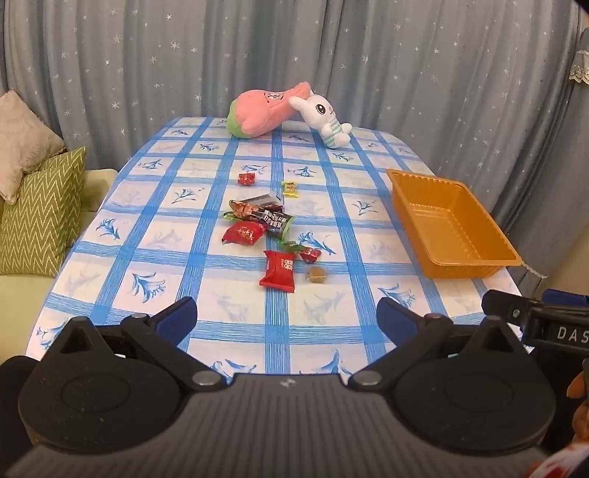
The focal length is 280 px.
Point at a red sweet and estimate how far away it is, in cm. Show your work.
Pixel: (279, 276)
Edge pixels: (276, 288), (281, 252)
Size in pixels = √((281 - 276)² + (288 - 252)²) = 36 px
Actual size ≈ 4.9 cm
Depth = focal length · actual size / size in pixels = 280 · 4.9 / 36 = 38.1 cm
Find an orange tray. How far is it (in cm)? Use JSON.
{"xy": [457, 241], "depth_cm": 48.0}
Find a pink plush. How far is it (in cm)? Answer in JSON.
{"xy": [256, 111], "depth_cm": 65.1}
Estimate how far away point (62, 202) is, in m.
0.675
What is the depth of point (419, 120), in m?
0.934
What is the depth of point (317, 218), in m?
0.488
